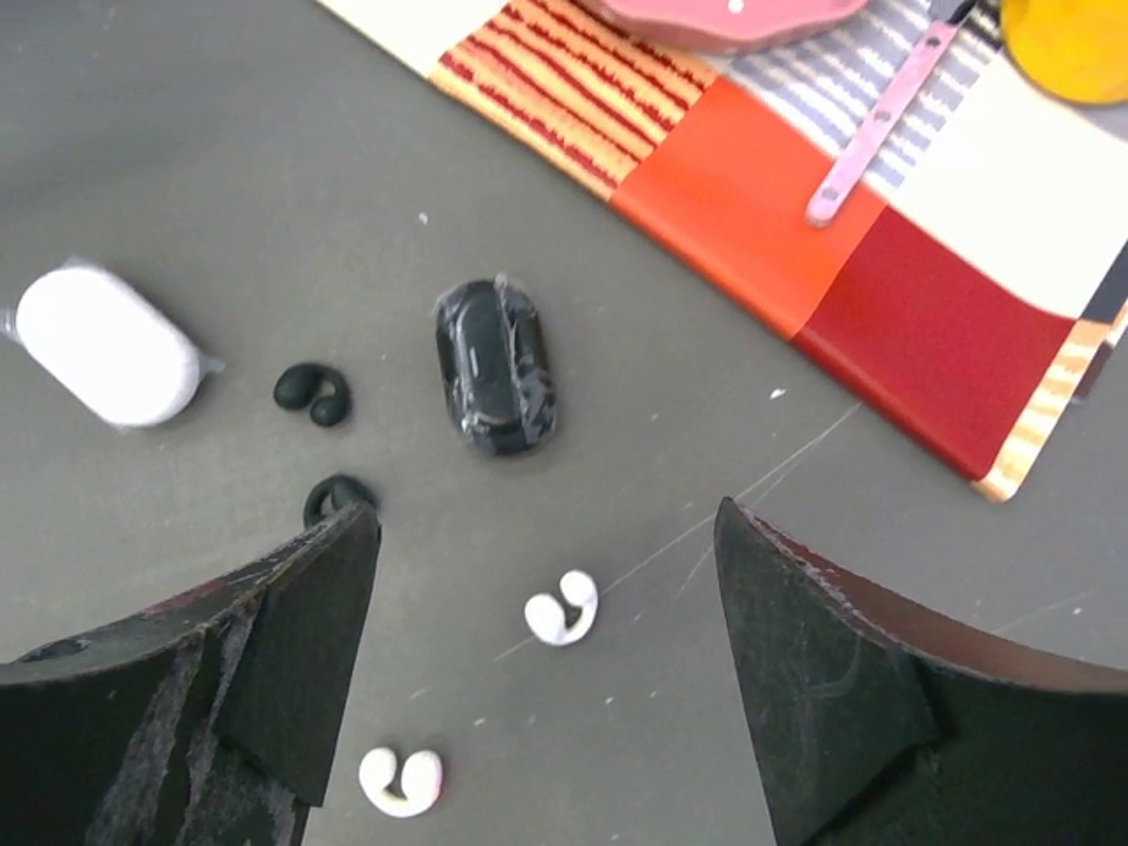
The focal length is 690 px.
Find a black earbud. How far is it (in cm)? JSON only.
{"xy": [295, 388], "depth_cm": 25.1}
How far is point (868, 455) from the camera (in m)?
0.28
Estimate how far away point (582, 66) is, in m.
0.29
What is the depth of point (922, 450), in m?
0.28
